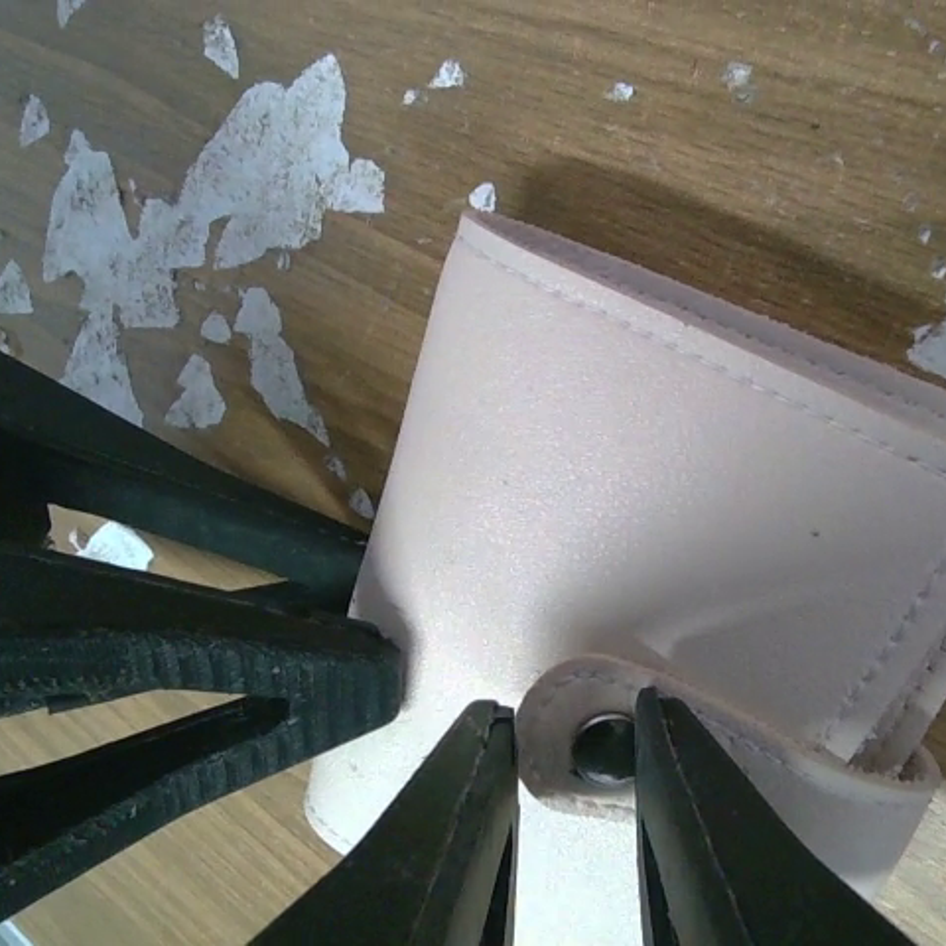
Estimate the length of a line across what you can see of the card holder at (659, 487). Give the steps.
Real span ≈ 7.6 cm
Edges: (375, 523), (920, 740)
Span in pixels = sqrt((920 - 375)^2 + (740 - 523)^2) = 587 px
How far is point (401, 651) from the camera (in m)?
0.113
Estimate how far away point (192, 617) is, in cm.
9.4
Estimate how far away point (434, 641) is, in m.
0.109
